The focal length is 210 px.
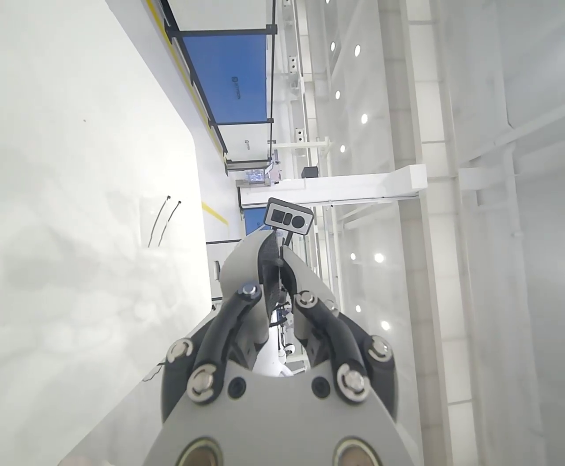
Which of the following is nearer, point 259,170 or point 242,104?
point 242,104

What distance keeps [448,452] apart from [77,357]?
3.978 m

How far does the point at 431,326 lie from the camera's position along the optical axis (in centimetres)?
276.1

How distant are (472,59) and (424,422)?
458.1cm

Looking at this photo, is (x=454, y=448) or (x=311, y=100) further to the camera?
(x=311, y=100)

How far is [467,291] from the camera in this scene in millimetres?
2305

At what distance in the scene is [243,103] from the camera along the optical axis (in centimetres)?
249.1

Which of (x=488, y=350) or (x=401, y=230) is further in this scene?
(x=401, y=230)

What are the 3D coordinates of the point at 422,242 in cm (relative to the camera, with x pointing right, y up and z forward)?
(194.7, 5.0, 271.4)

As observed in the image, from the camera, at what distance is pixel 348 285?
4588 mm

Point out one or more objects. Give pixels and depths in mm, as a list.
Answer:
- table (87, 155): 253 mm

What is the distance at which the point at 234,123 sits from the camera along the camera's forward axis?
2.851 m

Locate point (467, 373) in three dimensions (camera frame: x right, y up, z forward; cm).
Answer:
(226.2, -151.1, 230.0)

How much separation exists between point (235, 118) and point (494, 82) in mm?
2865

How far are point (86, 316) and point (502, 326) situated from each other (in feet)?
10.333

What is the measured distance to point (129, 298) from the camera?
31.8 cm

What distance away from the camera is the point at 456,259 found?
231.4 cm

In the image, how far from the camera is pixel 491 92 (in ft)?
6.225
